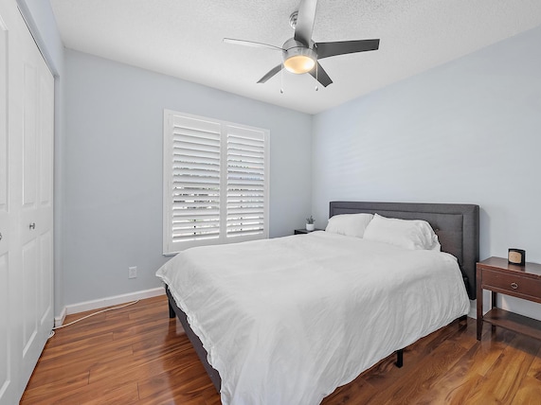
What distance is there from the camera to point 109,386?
1665 millimetres

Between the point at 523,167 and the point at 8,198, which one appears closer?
the point at 8,198

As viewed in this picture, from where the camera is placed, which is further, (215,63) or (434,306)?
(215,63)

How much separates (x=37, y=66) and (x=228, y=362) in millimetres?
2349

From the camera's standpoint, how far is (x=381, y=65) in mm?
2782

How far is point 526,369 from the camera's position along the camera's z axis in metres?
1.73

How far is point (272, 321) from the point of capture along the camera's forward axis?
46.8 inches

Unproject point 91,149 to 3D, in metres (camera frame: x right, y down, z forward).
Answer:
(-1.89, -0.57, 2.76)

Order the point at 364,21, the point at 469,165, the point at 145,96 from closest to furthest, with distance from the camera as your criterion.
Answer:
the point at 364,21
the point at 469,165
the point at 145,96

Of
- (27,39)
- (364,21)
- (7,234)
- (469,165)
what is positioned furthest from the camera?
(469,165)

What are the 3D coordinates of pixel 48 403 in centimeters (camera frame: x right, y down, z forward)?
(-130, 118, 154)

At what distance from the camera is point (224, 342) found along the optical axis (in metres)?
1.30

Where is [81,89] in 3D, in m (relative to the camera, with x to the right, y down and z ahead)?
(-1.96, -1.18, 2.71)

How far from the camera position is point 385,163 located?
10.8ft

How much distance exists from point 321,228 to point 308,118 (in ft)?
6.43

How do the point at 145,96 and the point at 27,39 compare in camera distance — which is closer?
the point at 27,39

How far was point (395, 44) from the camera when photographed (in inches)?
93.5

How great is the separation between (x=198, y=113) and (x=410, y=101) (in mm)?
2672

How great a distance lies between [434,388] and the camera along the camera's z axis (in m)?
1.57

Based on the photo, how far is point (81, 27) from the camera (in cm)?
233

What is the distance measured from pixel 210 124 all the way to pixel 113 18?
146 cm

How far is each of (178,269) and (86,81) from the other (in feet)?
7.32

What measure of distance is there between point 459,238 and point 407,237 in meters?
0.48
